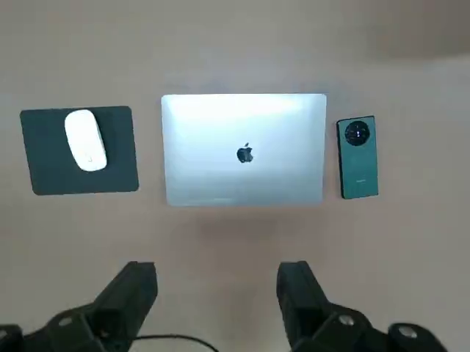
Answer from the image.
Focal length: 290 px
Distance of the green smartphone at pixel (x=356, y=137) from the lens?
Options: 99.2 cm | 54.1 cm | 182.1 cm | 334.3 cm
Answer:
54.1 cm
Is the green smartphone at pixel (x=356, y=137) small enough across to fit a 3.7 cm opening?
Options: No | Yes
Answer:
No
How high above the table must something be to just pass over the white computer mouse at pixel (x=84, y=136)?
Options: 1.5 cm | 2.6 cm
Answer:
2.6 cm
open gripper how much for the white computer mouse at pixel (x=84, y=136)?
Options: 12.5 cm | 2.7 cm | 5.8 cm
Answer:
5.8 cm
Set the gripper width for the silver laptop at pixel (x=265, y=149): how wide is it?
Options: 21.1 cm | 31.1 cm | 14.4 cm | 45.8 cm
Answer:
21.1 cm
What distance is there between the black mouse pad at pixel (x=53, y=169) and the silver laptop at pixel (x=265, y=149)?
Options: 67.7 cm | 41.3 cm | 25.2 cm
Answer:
41.3 cm
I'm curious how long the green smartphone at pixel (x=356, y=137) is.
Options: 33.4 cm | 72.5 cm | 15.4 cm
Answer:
15.4 cm
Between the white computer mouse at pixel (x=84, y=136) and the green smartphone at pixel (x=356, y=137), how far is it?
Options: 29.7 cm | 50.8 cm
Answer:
50.8 cm
